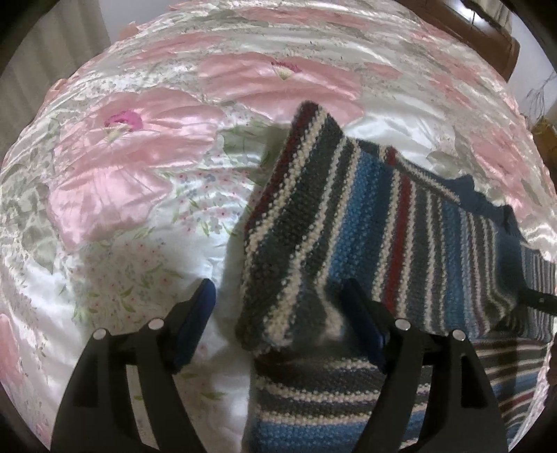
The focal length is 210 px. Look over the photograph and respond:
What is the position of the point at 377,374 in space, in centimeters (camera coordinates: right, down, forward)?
(6.2, 9.3, 10.4)

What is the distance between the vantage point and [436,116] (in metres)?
0.23

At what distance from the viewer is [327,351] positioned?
107 mm

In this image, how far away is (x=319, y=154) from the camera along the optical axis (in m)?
0.14

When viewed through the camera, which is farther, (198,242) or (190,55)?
(190,55)

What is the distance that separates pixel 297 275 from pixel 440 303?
0.12 meters

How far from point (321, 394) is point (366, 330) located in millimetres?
56

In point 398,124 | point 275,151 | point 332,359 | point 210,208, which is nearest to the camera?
point 332,359

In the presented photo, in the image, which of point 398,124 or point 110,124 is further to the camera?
point 398,124

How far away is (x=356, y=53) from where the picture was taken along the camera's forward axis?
27.1 cm

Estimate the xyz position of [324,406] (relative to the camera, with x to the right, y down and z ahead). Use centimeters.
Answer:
(2.6, 10.4, 9.2)

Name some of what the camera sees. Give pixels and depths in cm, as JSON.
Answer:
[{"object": "sleeve", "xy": [300, 208], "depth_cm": 13.0}, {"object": "pink floral satin bedspread", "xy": [139, 166], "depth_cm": 13.7}]

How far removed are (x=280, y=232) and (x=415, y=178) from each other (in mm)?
150

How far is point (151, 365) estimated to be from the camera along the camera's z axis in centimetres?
5.0

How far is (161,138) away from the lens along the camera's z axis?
0.492 feet

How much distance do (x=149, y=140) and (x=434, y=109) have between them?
0.40 m

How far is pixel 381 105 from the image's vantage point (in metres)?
0.21

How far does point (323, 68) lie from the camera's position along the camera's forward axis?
0.745ft
